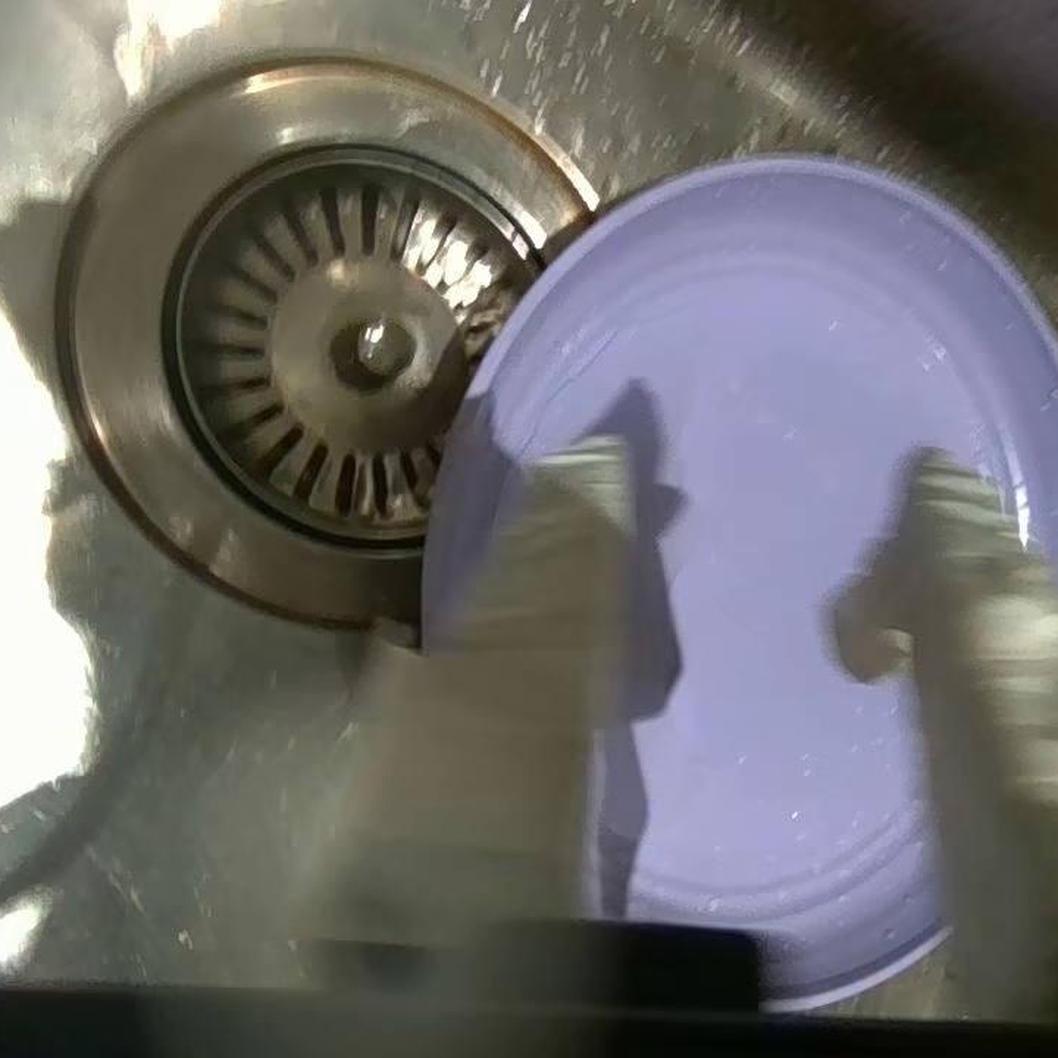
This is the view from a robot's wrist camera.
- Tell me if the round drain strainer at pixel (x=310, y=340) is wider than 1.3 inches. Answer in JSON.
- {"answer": true}
